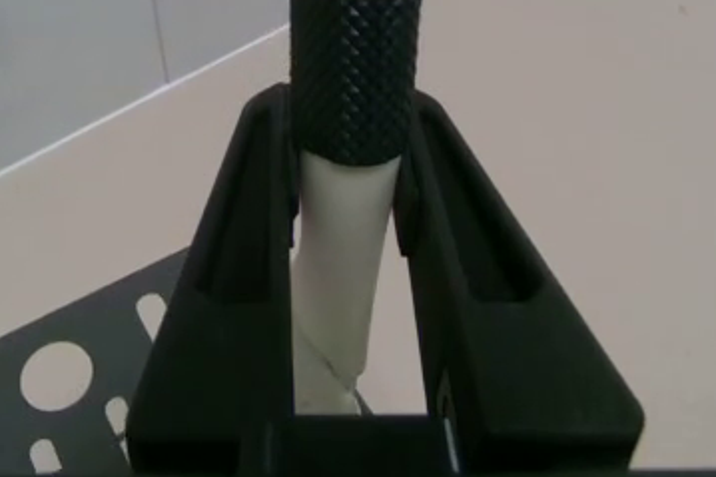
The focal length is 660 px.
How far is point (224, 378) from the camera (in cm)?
7.0
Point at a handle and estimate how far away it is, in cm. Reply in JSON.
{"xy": [356, 2], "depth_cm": 10.0}
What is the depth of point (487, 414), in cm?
6.6
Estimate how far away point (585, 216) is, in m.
0.48
